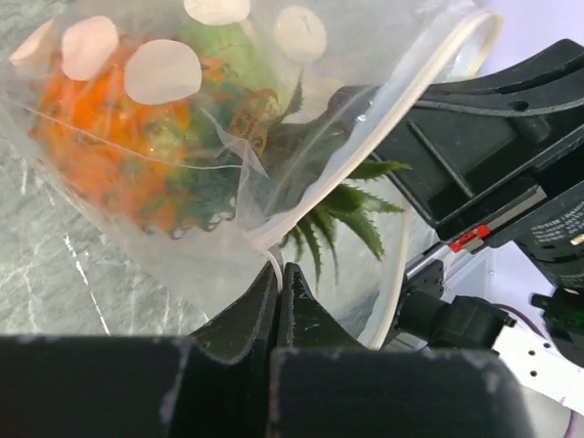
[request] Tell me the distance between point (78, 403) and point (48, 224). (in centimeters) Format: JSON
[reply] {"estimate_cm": 29.7}
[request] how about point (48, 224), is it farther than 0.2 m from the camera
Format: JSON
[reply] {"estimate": true}
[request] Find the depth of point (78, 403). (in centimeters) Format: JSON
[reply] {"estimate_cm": 3.1}
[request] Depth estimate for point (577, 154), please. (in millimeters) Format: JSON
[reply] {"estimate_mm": 178}
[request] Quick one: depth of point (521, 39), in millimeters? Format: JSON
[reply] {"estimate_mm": 589}
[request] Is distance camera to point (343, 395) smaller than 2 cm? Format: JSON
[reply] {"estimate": false}
